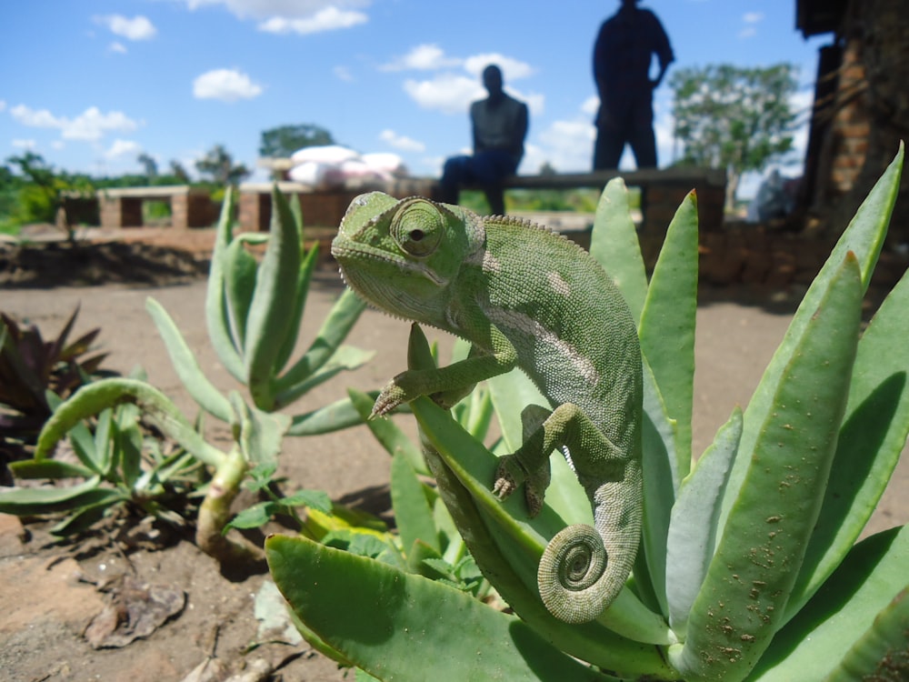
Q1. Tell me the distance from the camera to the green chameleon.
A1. about 0.259 metres

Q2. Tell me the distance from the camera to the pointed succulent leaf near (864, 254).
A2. about 0.264 metres

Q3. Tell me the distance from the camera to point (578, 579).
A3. about 0.257 metres

